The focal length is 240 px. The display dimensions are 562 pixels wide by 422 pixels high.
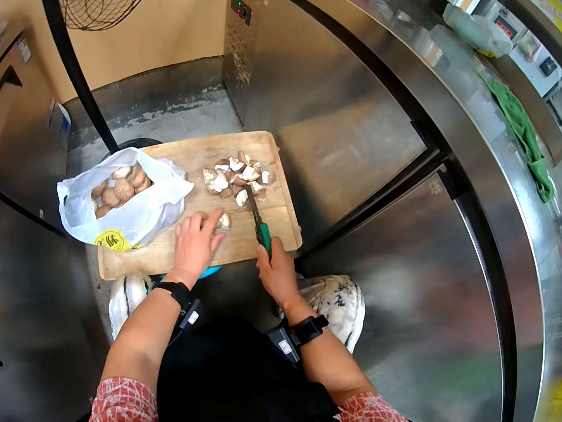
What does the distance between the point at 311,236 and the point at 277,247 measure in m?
0.244

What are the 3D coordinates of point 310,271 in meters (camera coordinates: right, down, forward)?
(0.102, 0.203, 0.786)

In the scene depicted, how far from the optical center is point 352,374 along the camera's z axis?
0.969 feet

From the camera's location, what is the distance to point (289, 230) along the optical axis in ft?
1.809

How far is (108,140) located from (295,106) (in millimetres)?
629

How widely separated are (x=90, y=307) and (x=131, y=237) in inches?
24.22

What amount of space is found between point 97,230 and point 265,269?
34.5cm

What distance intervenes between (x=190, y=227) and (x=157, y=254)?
10.6 cm

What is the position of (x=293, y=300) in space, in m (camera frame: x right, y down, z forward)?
(0.021, 0.146, 0.374)

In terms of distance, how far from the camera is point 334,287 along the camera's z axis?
43.1cm

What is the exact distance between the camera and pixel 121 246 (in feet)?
1.262

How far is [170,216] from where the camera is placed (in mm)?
470

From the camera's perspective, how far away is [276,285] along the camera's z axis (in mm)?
384

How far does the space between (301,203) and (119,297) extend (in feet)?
1.590

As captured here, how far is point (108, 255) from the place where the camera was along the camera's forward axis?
1.415 feet

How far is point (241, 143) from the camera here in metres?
0.609

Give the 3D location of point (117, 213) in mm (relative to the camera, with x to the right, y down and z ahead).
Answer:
(-315, 3, 383)

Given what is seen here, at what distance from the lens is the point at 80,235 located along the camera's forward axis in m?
0.354

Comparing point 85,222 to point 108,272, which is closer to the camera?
point 85,222
